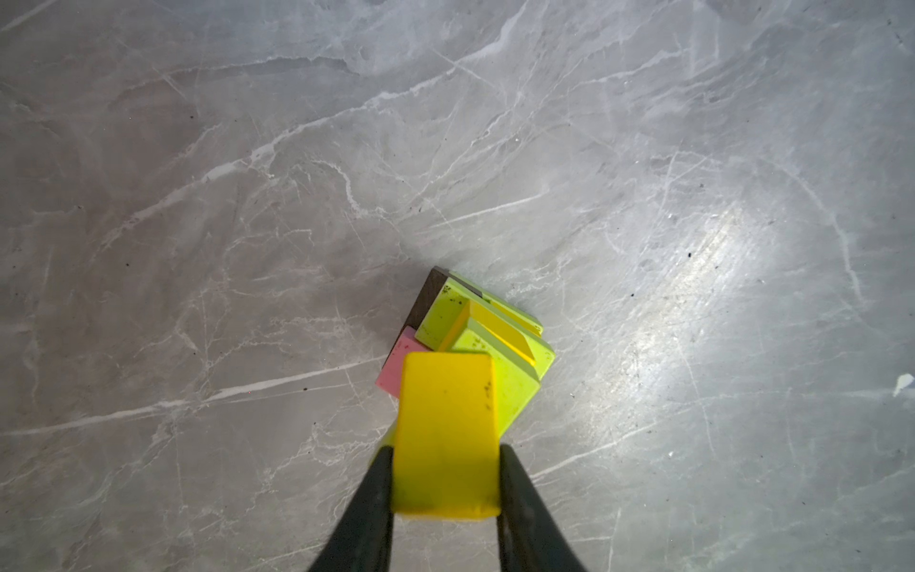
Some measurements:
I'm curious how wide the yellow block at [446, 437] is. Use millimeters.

28 mm

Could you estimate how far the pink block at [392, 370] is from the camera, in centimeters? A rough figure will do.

15 cm

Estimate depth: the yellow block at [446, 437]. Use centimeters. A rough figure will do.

9 cm

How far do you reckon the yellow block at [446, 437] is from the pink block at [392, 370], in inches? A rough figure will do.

3 in

